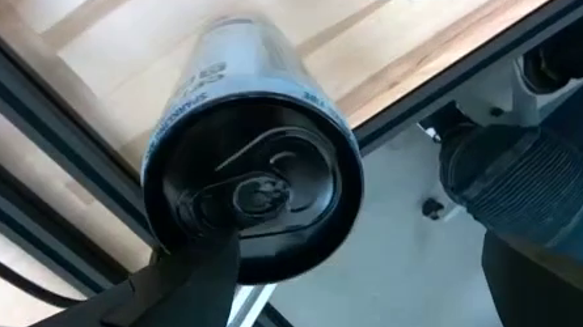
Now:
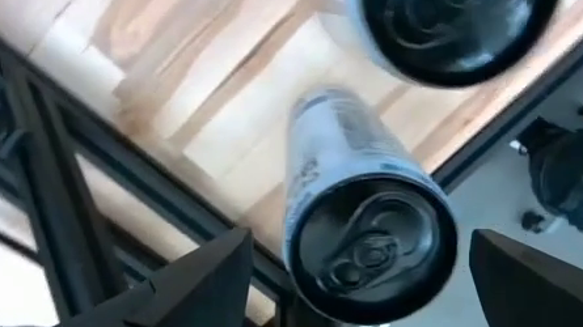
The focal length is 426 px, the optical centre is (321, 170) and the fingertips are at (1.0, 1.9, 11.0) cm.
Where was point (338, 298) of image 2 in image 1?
[195, 237]
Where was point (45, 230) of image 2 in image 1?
out of view
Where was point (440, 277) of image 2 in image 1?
[331, 244]
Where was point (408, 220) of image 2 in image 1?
[310, 169]
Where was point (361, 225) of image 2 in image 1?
[255, 158]
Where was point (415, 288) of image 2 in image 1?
[298, 251]
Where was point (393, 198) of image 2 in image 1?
[302, 136]
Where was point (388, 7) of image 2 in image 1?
out of view
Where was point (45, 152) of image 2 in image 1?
out of view
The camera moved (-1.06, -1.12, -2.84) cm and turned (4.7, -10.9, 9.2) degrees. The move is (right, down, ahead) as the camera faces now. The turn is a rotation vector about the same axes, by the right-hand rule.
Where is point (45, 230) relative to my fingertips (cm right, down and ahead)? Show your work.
Match in image 1: out of view, so can't triangulate
Depth by eye: about 18.7 cm
Right of the camera: about -12.3 cm
Down from the camera: about 2.7 cm
Offset = (right, down, depth) - fingertips = (-12.3, 2.7, 18.7) - (1.0, 1.9, 11.0) = (-13.3, 0.8, 7.7) cm
Between the fingers? no
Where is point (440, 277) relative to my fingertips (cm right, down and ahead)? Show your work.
Match in image 1: (331, 244)
Lens distortion: small, but the parallax is too slight for a reliable depth
Depth by eye: about 14.2 cm
Right of the camera = (x - centre x) * depth / focal length = (440 - 321) * 14.2 / 426 = 4.0 cm
Down from the camera = (y - centre y) * depth / focal length = (277 - 170) * 14.2 / 426 = 3.6 cm
Offset = (right, down, depth) - fingertips = (4.0, 3.6, 14.2) - (1.0, 1.9, 11.0) = (3.0, 1.7, 3.2) cm
Between the fingers? no
